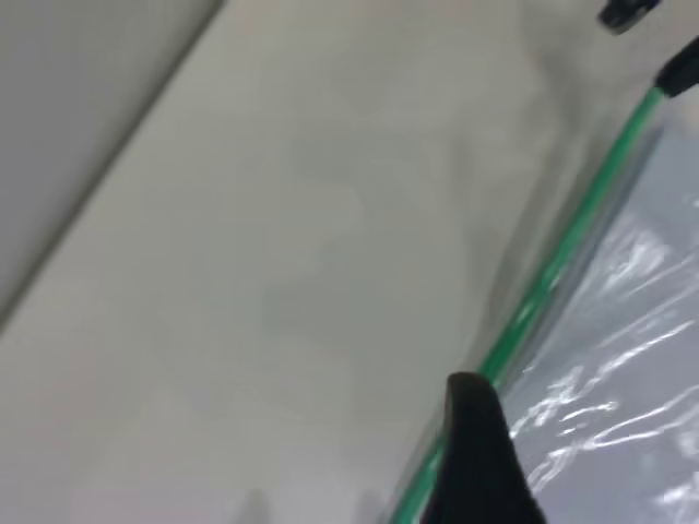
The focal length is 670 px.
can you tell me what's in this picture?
a close, blurry view of a pale surface with a shiny clear plastic bag that has a green strip along its edge, and dark gripper fingers near it.

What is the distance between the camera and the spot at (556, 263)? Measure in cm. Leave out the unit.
36.5

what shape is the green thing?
a long, thin, straight strip

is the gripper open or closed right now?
it looks open, with a gap between the dark fingers.

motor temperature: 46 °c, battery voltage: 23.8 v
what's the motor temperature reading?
46 °c

